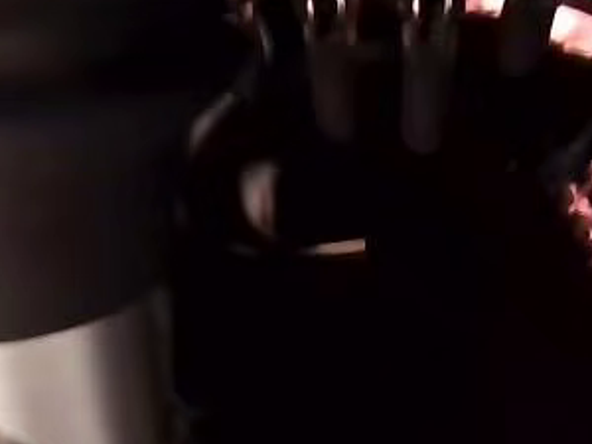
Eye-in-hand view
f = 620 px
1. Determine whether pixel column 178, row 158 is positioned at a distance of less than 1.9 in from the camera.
No.
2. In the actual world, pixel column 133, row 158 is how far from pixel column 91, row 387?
1.1 in.
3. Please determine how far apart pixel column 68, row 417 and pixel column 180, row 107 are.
1.5 in.
